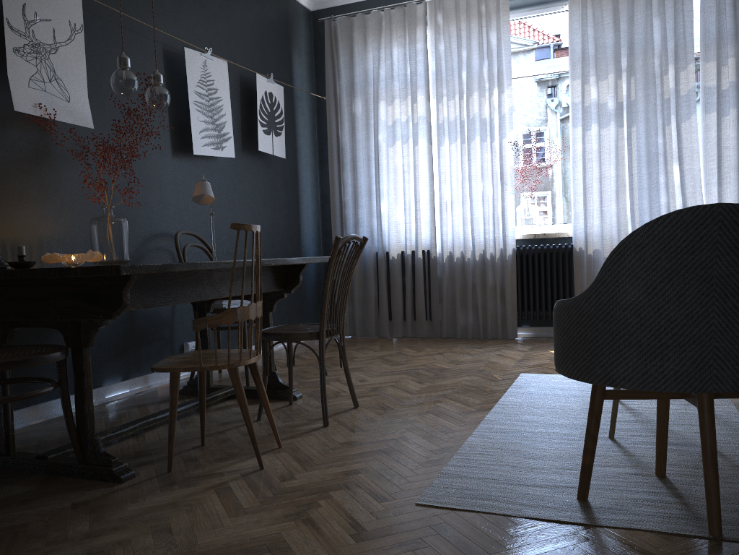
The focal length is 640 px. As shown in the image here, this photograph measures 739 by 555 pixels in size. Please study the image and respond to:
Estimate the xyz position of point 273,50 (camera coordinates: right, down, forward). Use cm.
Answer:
(-77, -192, 518)

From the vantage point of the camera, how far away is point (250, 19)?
4.86 meters

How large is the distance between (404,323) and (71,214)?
298 cm

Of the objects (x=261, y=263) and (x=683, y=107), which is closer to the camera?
(x=261, y=263)

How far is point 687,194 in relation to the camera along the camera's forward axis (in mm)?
4547

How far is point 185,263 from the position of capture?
2137mm

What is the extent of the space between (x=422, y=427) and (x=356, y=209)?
321cm

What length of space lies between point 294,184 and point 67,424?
3.56 metres

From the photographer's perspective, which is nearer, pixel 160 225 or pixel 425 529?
pixel 425 529

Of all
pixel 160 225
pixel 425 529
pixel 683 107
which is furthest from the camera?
pixel 683 107

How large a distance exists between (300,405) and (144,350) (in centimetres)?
116

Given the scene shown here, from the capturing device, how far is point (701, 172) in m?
4.58

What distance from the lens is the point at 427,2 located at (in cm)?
522

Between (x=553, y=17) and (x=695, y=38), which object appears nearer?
(x=695, y=38)

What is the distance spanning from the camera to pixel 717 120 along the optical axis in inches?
176

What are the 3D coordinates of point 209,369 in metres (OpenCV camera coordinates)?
(-0.54, 0.27, 2.14)

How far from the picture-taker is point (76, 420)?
7.21 feet

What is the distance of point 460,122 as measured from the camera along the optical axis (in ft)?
16.9

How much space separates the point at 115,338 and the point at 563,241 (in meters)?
3.42

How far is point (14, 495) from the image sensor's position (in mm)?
2055

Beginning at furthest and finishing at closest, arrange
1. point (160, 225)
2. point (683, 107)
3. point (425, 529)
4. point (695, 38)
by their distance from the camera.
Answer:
1. point (695, 38)
2. point (683, 107)
3. point (160, 225)
4. point (425, 529)

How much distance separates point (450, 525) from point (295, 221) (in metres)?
4.04

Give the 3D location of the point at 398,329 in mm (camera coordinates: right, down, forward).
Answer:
(251, 361, 5490)
